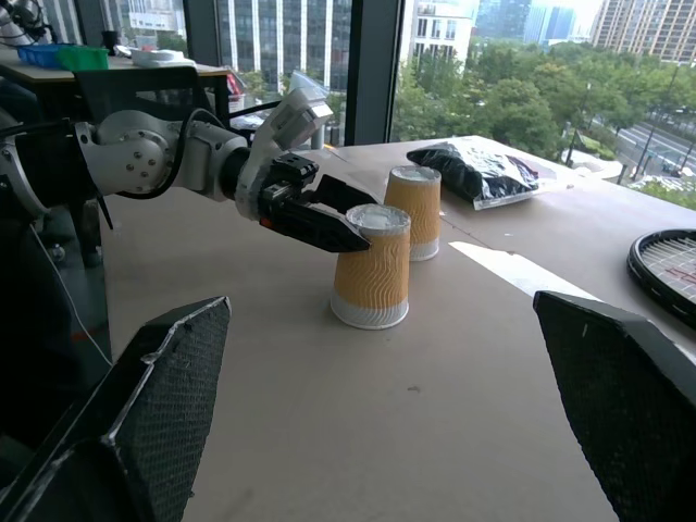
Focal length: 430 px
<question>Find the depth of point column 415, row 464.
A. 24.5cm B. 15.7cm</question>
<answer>A</answer>
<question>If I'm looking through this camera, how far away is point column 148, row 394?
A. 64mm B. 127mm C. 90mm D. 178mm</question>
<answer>A</answer>
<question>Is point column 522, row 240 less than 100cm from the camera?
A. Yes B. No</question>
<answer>A</answer>
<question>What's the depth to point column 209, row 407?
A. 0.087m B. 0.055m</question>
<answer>A</answer>
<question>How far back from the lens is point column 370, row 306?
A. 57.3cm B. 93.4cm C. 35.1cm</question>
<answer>C</answer>
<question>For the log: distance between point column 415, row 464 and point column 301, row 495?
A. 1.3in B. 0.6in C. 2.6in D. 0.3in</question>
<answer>C</answer>
